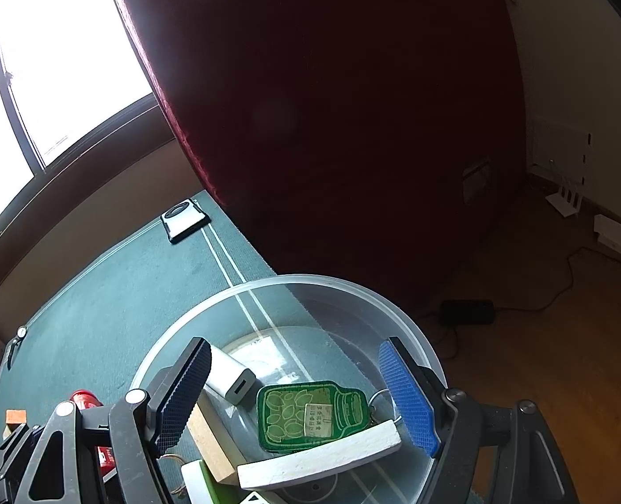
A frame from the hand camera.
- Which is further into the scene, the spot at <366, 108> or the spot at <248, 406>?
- Comparing the spot at <248, 406> and the spot at <366, 108>, the more distant object is the spot at <366, 108>.
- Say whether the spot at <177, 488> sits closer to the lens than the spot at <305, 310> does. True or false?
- true
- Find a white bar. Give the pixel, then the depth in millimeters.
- <322, 460>, 107 mm
